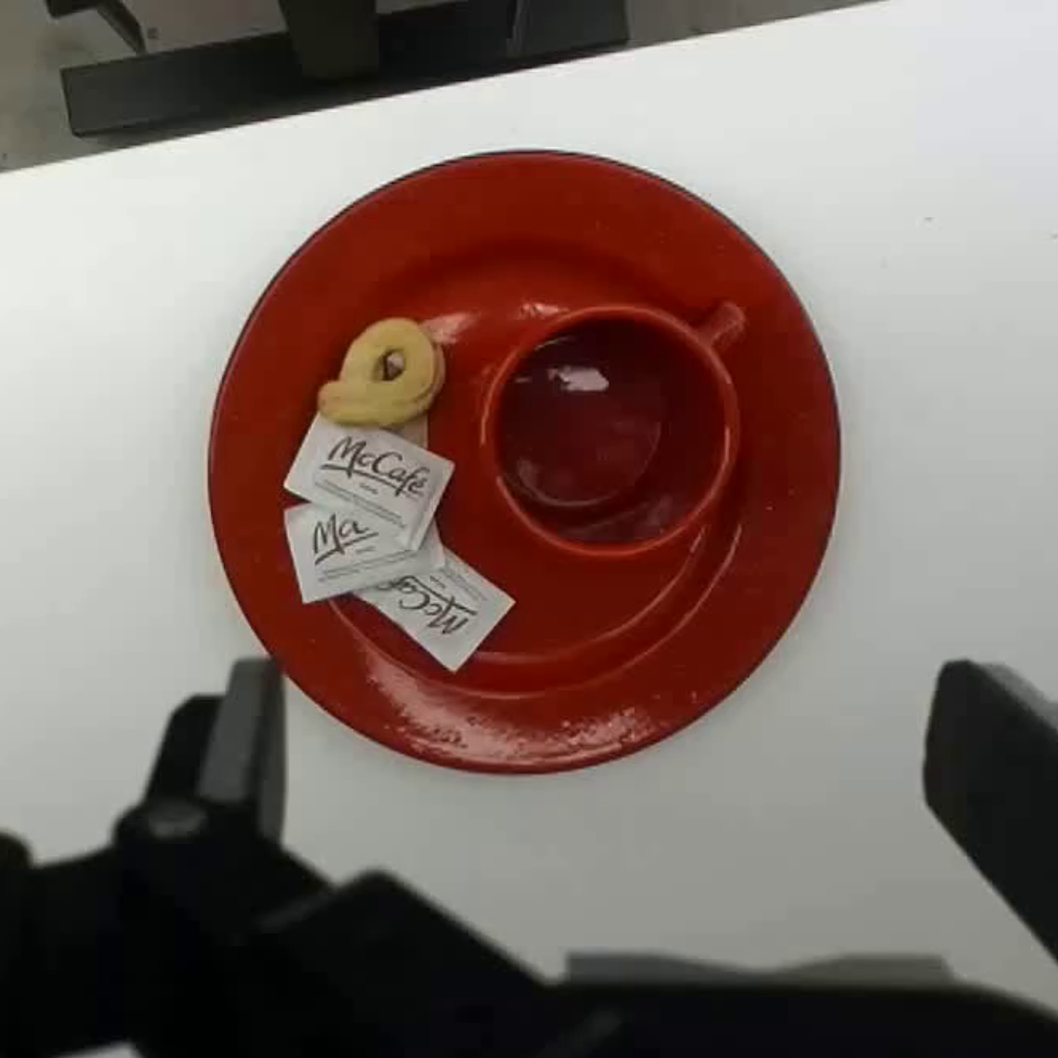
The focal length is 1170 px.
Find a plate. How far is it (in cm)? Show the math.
Pixel: (763, 606)
Edges: (208, 462), (839, 462)
Apparent span = 839 − 208 = 631 px
Actual span ≈ 26.5 cm
Depth = focal length × actual span / apparent span = 1170 × 26.5 / 631 = 49.1 cm
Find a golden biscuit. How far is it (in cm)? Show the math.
Pixel: (357, 400)
Edges: (356, 426), (425, 326)
Apparent span = √((425 − 356)² + (426 − 326)²) = 121 px
Actual span ≈ 5.0 cm
Depth = focal length × actual span / apparent span = 1170 × 5.0 / 121 = 48.3 cm
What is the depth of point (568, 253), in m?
0.480
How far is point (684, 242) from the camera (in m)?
0.470
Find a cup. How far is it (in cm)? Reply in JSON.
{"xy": [611, 419], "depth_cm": 49.6}
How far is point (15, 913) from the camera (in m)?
0.100
